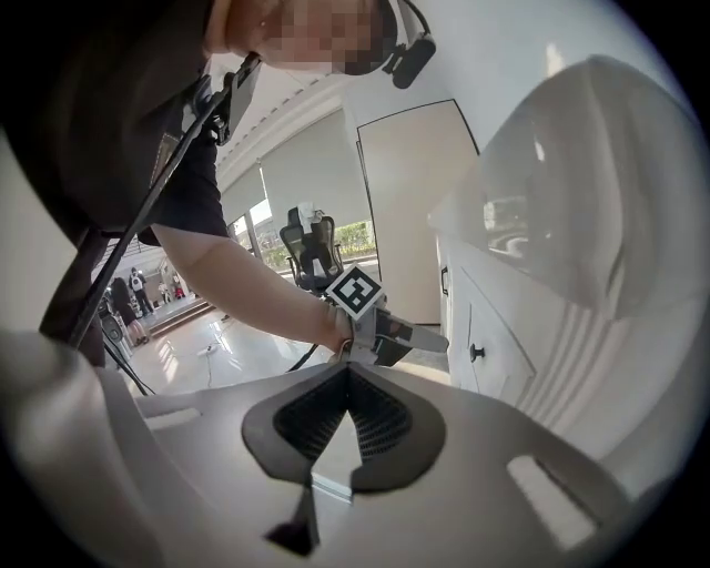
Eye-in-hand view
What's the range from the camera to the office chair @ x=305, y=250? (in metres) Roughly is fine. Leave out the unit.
1.6
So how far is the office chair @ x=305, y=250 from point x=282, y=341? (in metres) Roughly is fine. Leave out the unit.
1.0
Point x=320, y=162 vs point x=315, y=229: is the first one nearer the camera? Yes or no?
No
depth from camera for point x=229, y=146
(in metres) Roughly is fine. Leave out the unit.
2.1
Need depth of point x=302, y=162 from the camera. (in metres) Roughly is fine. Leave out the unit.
2.2
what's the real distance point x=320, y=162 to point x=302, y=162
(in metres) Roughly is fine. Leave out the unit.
0.3
